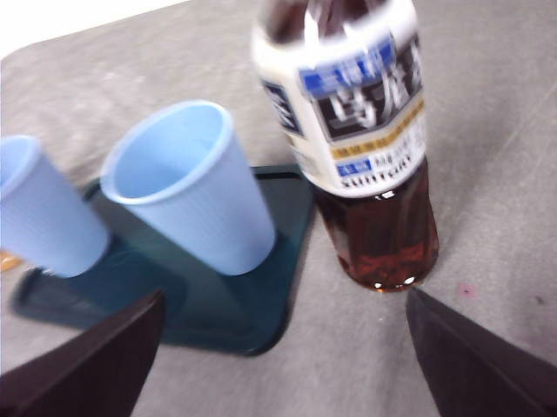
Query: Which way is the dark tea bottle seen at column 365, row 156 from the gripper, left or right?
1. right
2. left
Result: 1.
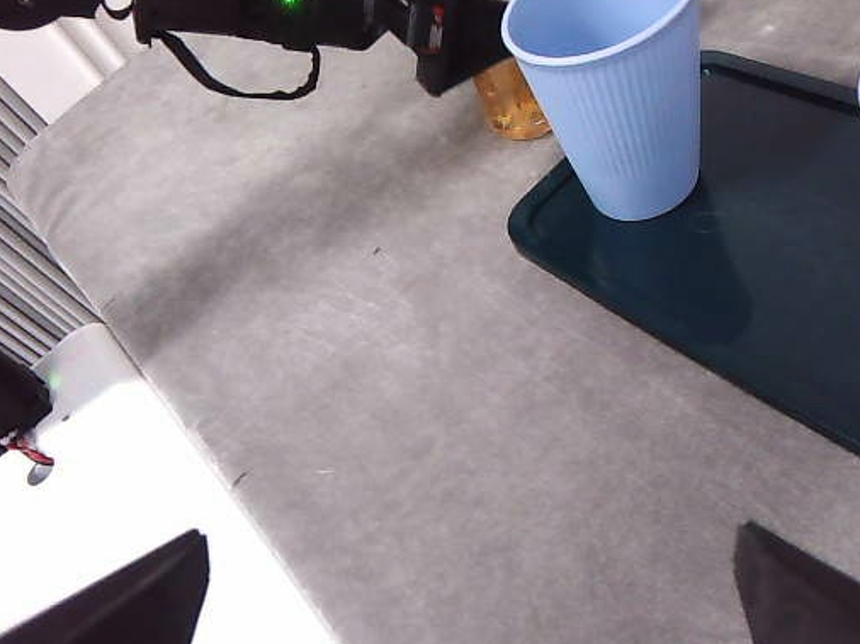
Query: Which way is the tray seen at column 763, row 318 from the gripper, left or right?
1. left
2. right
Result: 2.
